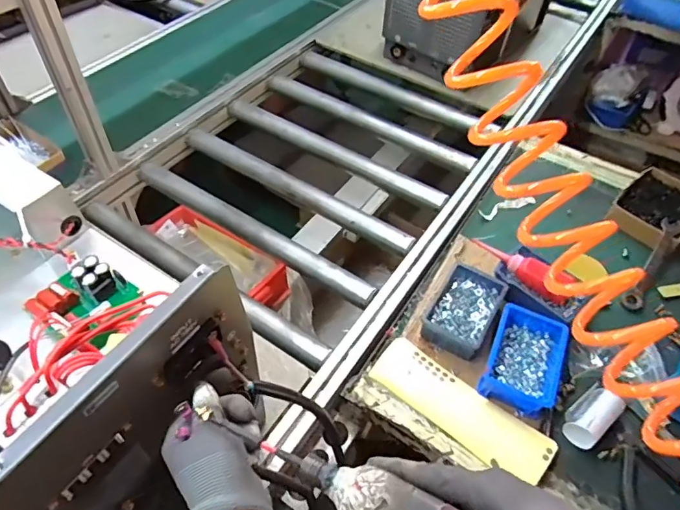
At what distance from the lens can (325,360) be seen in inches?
31.59

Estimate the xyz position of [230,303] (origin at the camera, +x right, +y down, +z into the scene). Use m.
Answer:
(-0.103, 0.045, 0.458)

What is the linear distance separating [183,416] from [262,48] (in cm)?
126.7

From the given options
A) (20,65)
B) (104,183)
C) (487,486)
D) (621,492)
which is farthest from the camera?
(20,65)

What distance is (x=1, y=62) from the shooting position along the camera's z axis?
1.273 m

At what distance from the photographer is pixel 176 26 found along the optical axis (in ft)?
4.503

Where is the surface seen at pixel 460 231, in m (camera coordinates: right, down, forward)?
(0.229, -0.045, 0.942)

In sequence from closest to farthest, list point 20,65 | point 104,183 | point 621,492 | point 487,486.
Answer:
1. point 487,486
2. point 621,492
3. point 104,183
4. point 20,65

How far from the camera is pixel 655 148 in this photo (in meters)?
1.855

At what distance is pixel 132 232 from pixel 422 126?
0.853 meters

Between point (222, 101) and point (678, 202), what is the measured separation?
1046 millimetres

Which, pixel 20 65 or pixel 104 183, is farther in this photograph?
pixel 20 65

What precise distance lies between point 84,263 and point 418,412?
1.607ft

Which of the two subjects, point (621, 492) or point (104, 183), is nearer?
point (621, 492)

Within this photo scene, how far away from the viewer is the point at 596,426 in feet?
2.218

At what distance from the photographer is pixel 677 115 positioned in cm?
186.5

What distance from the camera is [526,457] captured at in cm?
68.1

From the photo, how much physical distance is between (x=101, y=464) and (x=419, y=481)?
24.2cm

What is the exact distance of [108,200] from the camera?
1.018 metres

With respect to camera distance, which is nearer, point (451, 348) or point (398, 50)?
point (451, 348)

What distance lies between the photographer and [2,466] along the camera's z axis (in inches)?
11.80

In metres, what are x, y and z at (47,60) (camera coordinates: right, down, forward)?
(-0.491, -0.327, 0.812)

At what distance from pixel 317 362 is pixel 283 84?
2.641 ft
